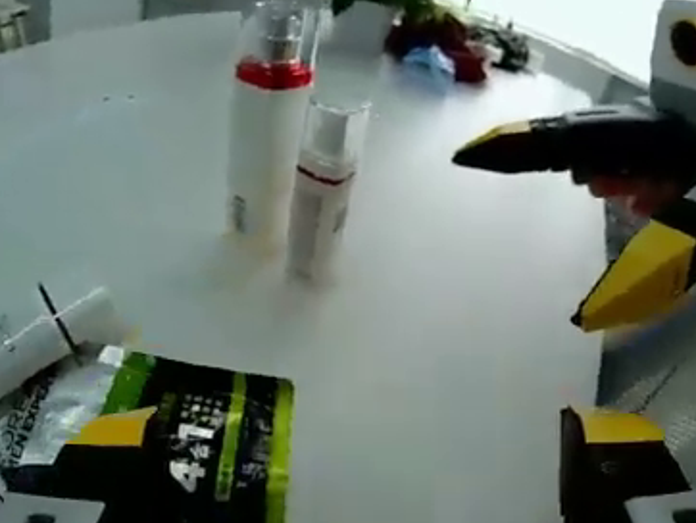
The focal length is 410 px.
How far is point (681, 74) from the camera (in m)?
0.138
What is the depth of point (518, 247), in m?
0.357
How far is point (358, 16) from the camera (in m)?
0.815
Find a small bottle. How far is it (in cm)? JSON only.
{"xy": [335, 131], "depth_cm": 20.4}
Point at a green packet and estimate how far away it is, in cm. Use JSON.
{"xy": [227, 420], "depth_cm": 17.7}
